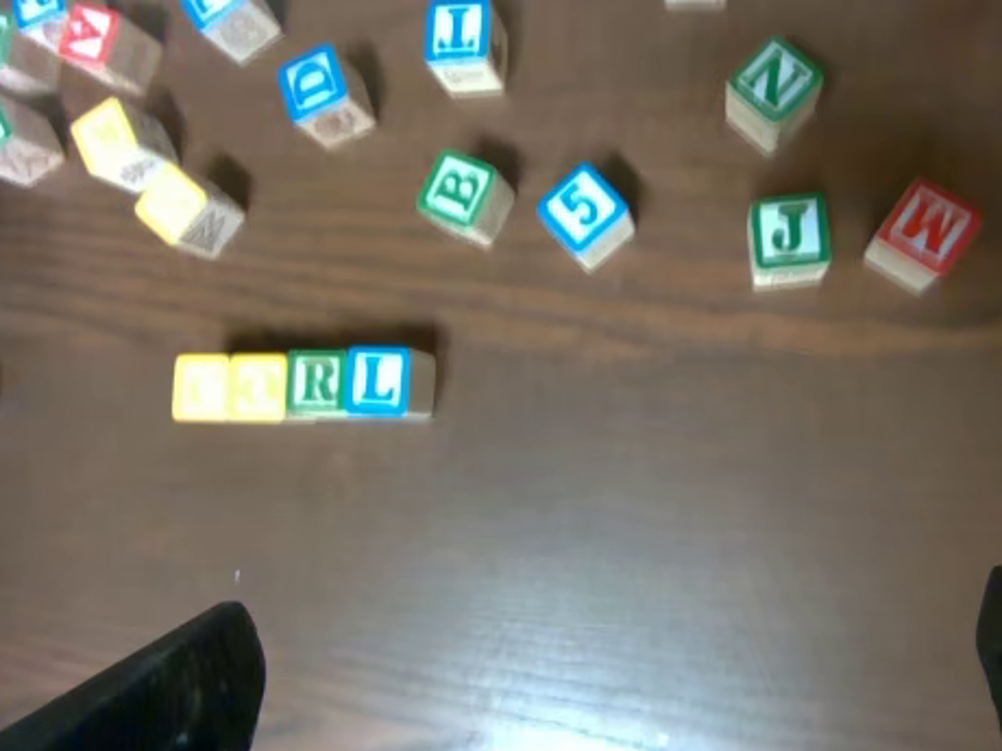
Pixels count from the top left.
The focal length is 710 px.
Which sideways nudge to the K-sided cube at <922, 240> is the risky one with the green block at <316, 379> nearby, left or right from the camera's view?

left

If only the left half of the picture were blacked out, would the green block at <316, 379> be mostly blacked out too?

yes

Gust hitting the K-sided cube at <922, 240> on its centre-facing side: would it move left or right in the photo?

right

If y coordinates were measured upward from the bottom edge of the photo, which of the K-sided cube at <922, 240> or the green block at <316, 379> would have the smaller y?

the green block

